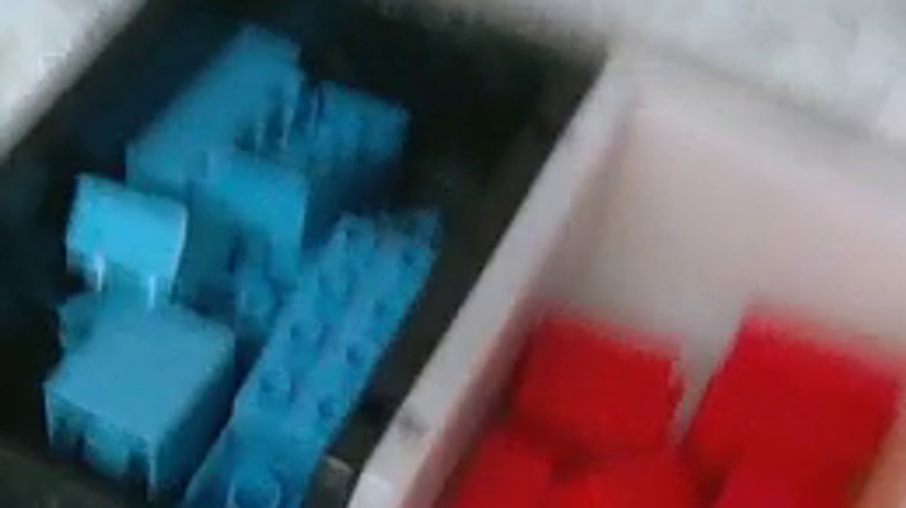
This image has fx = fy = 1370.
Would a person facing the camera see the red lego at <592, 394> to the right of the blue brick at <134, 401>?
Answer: No.
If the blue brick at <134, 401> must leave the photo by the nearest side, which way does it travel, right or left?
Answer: Left.
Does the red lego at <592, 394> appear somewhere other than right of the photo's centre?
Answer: No.
